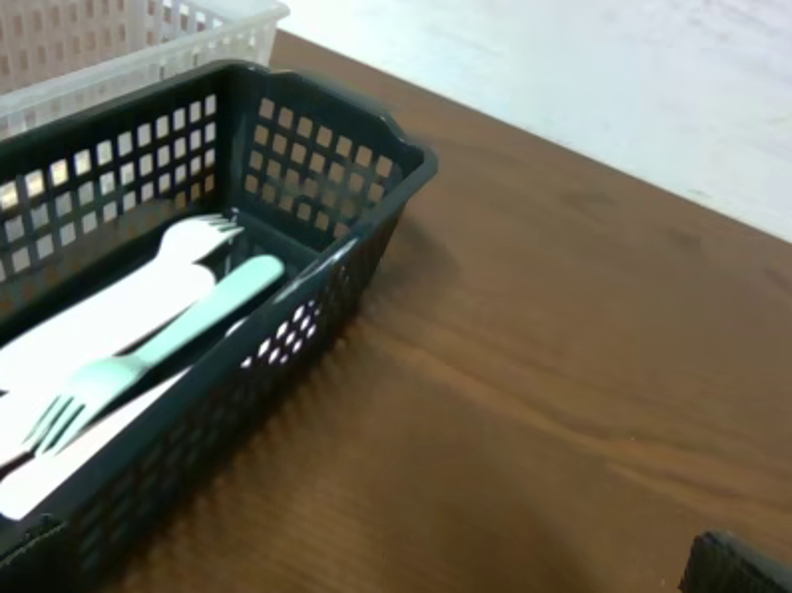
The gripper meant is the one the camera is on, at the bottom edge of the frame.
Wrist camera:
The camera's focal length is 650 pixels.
With the gripper as reference, the black container at 237,140 sits to the left.
The gap from the gripper tips to the fork at 110,375 is around 190 mm.
The approach-axis offset between the TCP and the black container at 237,140 is 292 mm.
